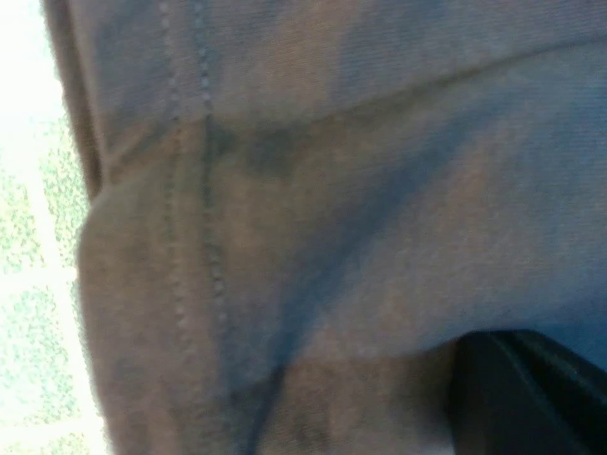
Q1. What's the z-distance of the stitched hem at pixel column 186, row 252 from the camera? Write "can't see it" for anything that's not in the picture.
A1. 10.3 centimeters

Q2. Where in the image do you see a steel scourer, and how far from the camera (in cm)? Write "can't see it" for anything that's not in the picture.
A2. can't see it

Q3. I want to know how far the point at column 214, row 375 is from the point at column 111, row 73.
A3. 5.9 centimeters

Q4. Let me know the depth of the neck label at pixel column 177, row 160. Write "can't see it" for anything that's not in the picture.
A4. can't see it

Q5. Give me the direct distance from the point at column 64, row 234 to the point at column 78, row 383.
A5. 3.7 centimeters

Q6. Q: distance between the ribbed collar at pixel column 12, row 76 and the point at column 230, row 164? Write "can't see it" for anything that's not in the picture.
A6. can't see it

